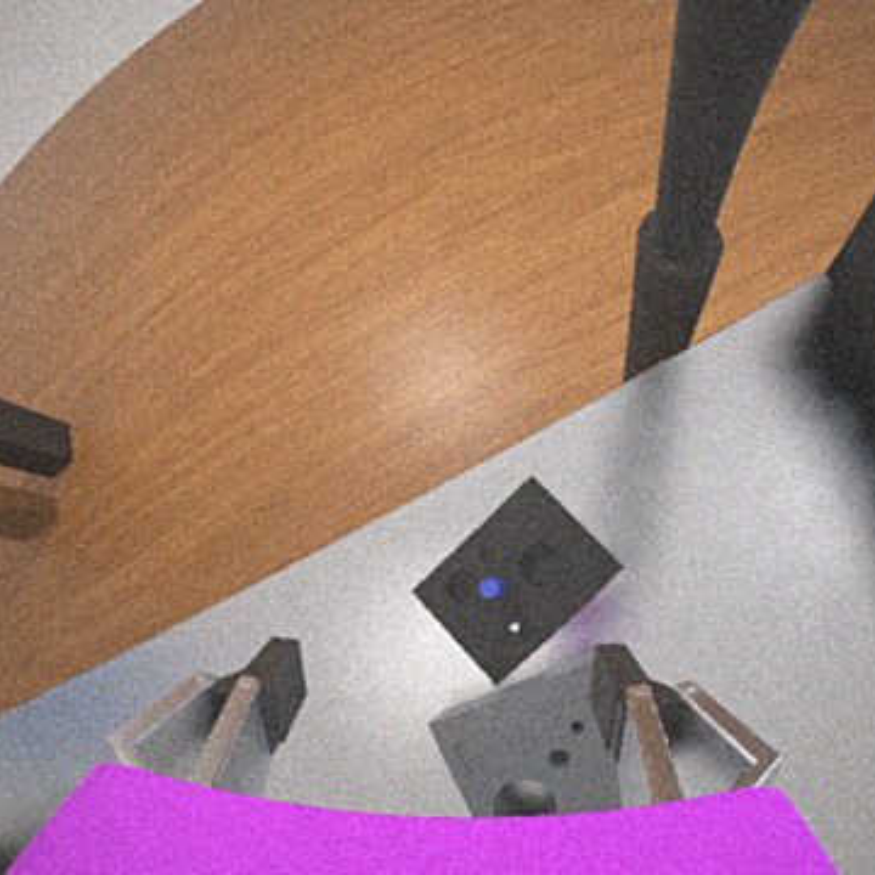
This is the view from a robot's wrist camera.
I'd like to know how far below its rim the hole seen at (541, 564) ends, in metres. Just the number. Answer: 0.010
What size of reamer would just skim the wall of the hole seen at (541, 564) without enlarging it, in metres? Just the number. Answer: 0.036
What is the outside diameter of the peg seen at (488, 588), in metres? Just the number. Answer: 0.015
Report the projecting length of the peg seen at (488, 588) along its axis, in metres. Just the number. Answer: 0.034
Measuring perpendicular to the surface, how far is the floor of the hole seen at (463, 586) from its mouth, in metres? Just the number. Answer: 0.008
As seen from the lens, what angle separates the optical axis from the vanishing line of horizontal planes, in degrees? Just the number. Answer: 68
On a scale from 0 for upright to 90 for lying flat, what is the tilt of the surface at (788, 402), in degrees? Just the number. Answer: 90
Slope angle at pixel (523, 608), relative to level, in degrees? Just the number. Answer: 0
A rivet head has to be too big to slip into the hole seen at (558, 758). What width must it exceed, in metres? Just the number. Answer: 0.017
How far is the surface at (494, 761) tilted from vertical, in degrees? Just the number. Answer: 90
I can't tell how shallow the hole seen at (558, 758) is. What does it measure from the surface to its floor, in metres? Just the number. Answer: 0.014
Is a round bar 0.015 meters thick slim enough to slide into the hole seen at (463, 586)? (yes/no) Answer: Yes
